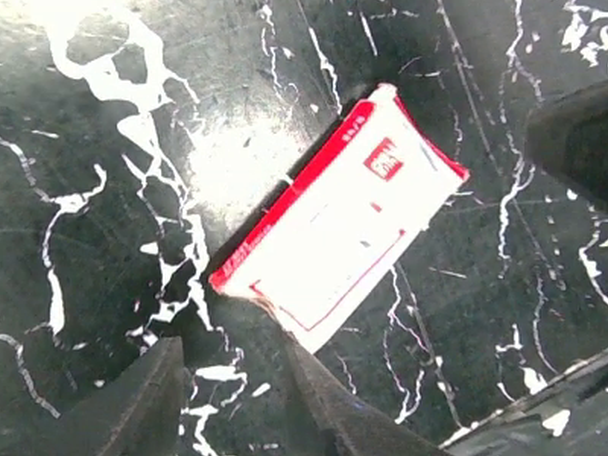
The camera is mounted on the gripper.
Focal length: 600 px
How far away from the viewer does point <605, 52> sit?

201 millimetres

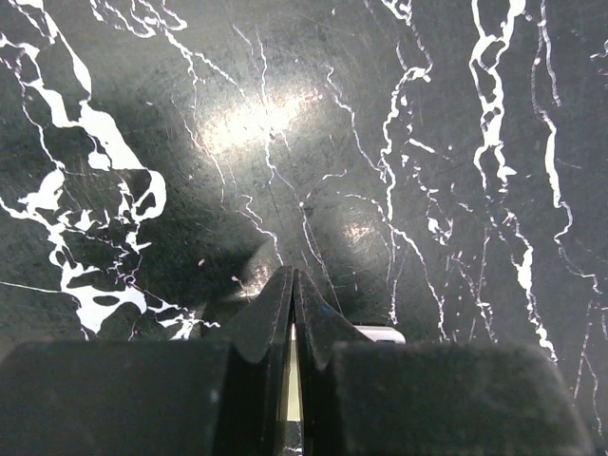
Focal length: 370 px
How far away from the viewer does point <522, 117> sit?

215 millimetres

